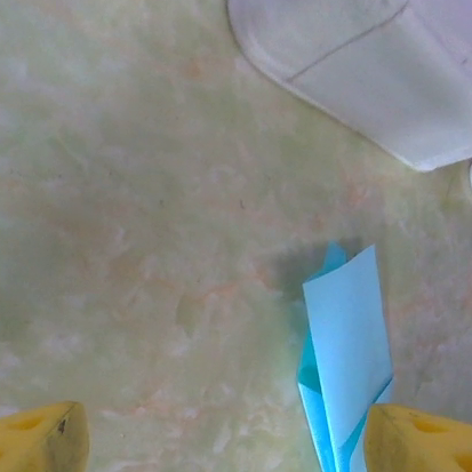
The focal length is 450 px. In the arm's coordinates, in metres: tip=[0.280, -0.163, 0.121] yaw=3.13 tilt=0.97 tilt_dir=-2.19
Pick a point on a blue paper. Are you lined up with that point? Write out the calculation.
Blue paper: at (346, 368)
Where the gripper would land if lowered straight down: (51, 379)
Offset right in the image ≈ 0.171 m
Offset up in the image ≈ 0.005 m
Image right, in the arm's axes = (cos(yaw), sin(yaw)) = (cos(3.13), sin(3.13)) = (-1.000, 0.012)
Image up, in the arm's axes = (-sin(yaw), cos(yaw)) = (-0.012, -1.000)
Move = offset right × image right + offset up × image up = 0.171 × (-1.000, 0.012) + 0.005 × (-0.012, -1.000) = (-0.171, -0.003) m
New position = tip + move = (0.280, -0.163) + (-0.171, -0.003) = (0.109, -0.166) m
Distance to move = √((-0.171)² + (-0.003)²) = 0.171 m
Lined up (within 0.02 m)? 0.171 ≥ 0.02, so no
